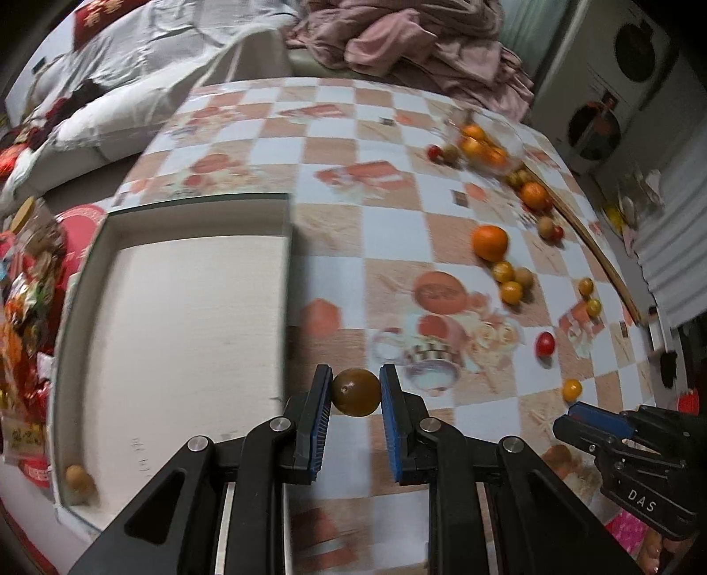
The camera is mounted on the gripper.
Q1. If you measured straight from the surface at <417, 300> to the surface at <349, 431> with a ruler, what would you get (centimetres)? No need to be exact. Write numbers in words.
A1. twelve centimetres

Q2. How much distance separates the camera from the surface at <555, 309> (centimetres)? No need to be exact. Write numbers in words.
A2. twenty-four centimetres

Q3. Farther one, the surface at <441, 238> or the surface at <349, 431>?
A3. the surface at <441, 238>

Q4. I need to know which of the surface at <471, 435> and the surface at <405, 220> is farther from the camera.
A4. the surface at <405, 220>

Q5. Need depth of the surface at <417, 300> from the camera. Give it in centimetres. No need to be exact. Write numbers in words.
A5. twenty-two centimetres

